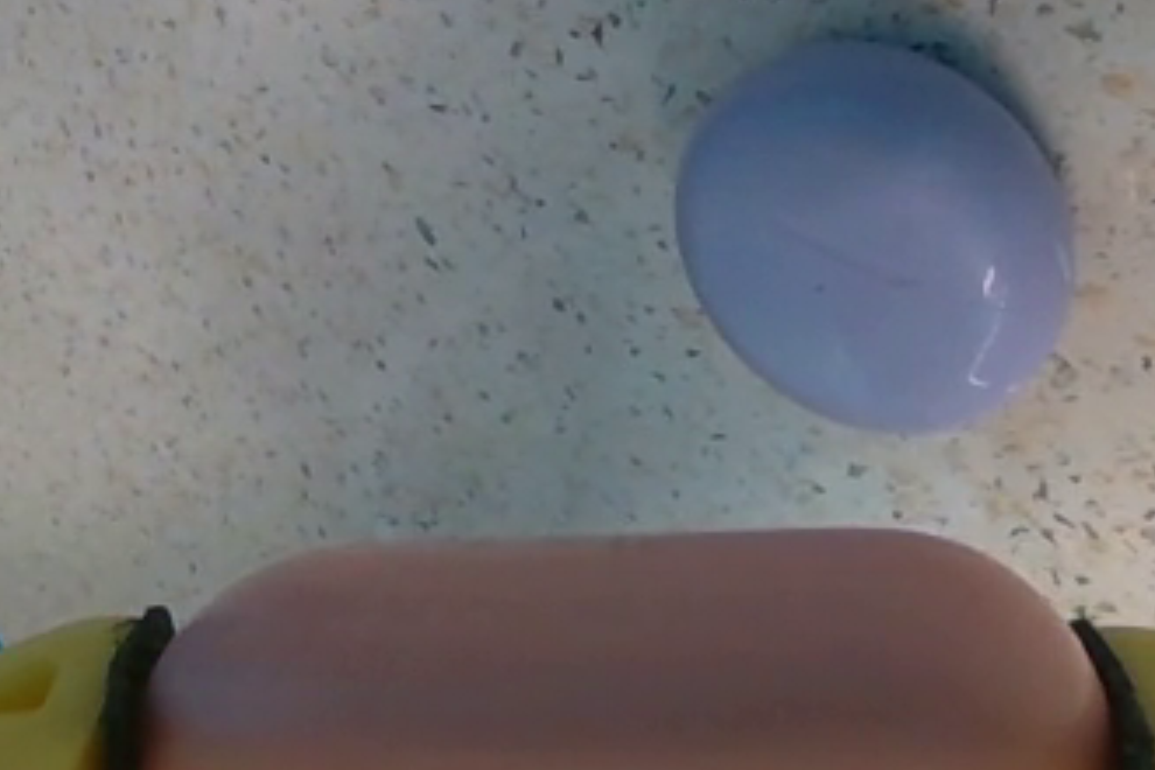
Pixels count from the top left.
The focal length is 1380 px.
Where in the image can you see the closed lavender case?
(876, 229)
Is there a salmon-pink charging case in this image?
Yep.
